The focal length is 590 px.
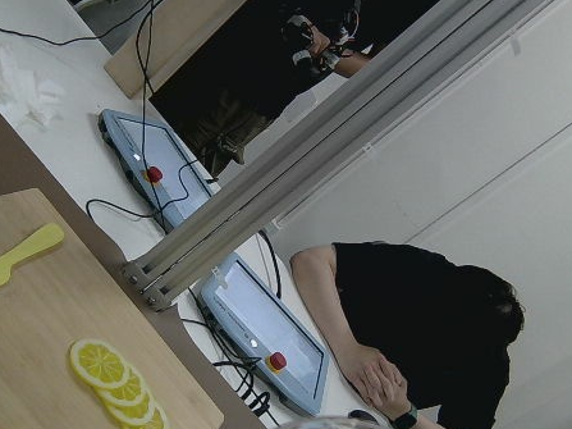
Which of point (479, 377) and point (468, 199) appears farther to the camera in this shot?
point (468, 199)

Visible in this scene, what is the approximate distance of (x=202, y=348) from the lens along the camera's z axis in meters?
0.911

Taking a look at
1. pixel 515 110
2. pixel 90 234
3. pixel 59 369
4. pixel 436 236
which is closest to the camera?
pixel 59 369

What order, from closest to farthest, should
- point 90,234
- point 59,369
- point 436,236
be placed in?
1. point 59,369
2. point 90,234
3. point 436,236

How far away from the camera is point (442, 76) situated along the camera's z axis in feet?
1.897

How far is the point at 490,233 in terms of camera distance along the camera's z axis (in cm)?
249.6

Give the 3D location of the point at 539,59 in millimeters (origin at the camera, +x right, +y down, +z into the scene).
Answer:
(972, -593, 2308)

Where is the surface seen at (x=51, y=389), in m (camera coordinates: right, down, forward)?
(-0.195, 0.146, 0.486)

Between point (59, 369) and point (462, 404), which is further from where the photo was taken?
point (462, 404)

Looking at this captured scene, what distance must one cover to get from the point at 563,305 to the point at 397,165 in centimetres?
92.3

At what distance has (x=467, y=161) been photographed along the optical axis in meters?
2.451

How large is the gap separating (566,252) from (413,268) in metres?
1.369

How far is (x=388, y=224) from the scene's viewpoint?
2.579 meters

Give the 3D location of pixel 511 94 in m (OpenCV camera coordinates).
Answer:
(0.884, -0.472, 2.357)

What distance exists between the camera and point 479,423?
1.383 meters

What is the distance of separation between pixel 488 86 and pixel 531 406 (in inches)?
54.11

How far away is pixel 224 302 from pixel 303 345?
0.220 m

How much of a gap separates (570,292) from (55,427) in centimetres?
245.7

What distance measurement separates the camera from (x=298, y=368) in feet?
3.491

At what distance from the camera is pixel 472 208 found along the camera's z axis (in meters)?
2.488

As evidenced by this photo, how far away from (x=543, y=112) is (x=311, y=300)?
59.81 inches

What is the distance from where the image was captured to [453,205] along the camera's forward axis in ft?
8.212
